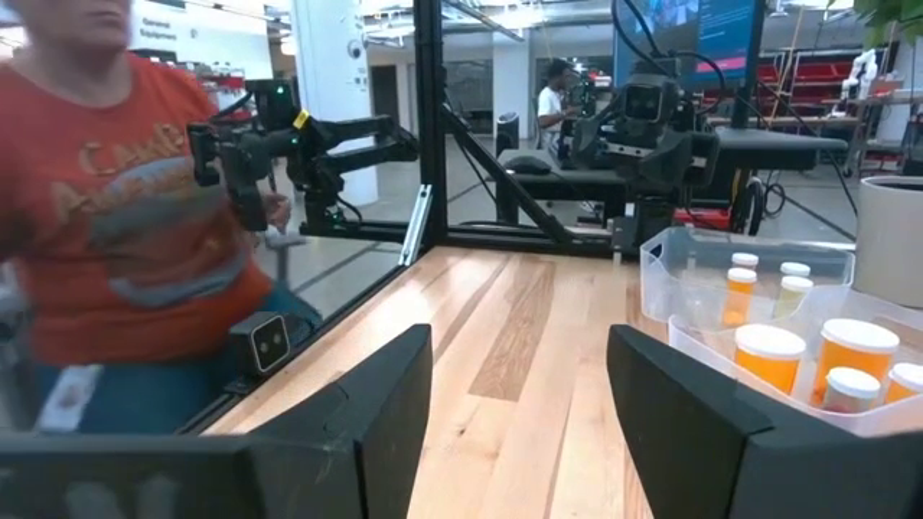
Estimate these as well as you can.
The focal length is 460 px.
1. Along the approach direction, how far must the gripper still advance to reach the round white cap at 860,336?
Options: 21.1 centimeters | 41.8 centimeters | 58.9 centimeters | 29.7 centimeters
21.1 centimeters
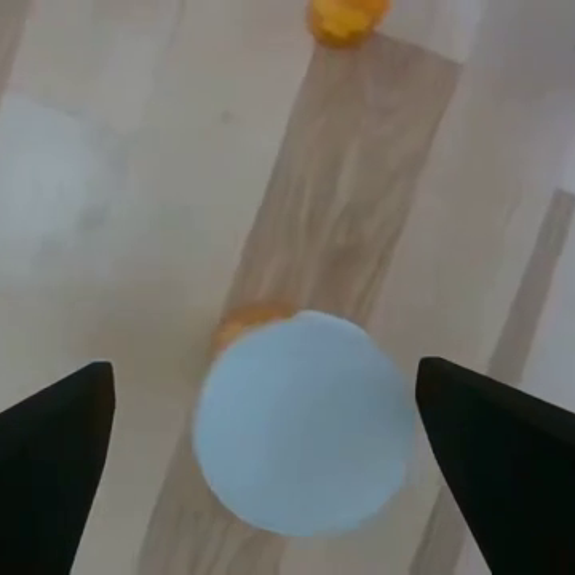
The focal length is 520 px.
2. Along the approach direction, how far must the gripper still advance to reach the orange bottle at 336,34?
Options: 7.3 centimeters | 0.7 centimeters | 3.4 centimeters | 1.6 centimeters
7.3 centimeters
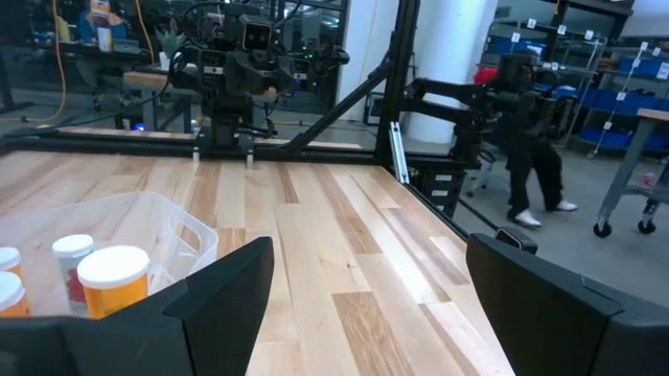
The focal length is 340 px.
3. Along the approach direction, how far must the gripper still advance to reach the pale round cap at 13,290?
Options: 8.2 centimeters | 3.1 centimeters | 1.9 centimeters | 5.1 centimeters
8.2 centimeters
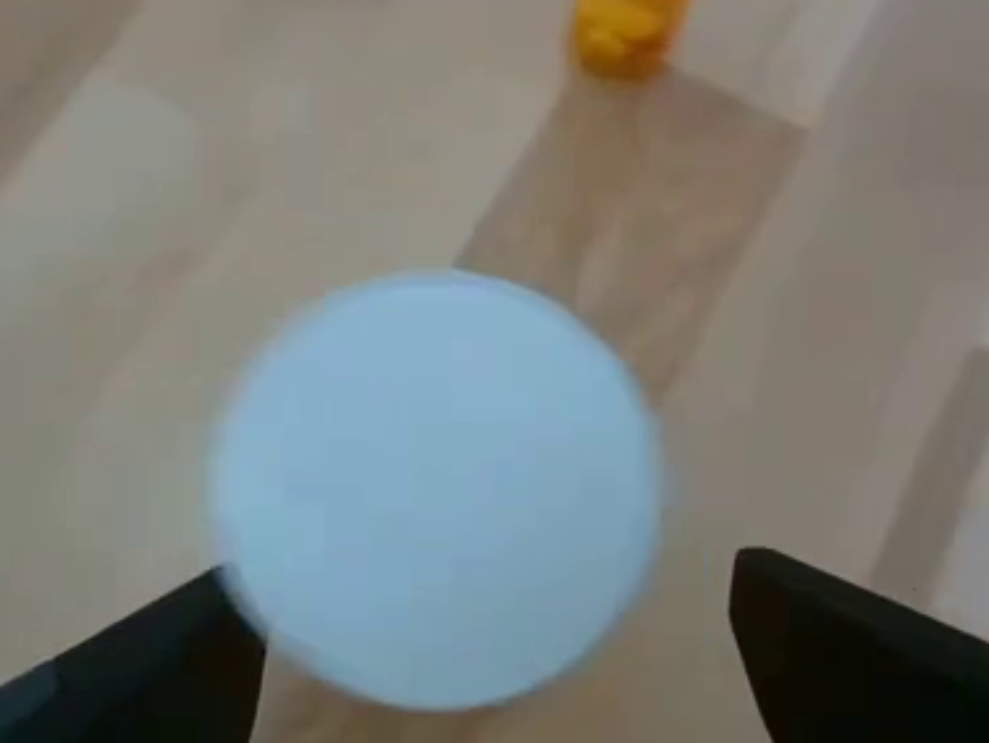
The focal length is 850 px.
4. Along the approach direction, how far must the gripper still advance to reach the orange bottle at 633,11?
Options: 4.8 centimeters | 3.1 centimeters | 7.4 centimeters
7.4 centimeters
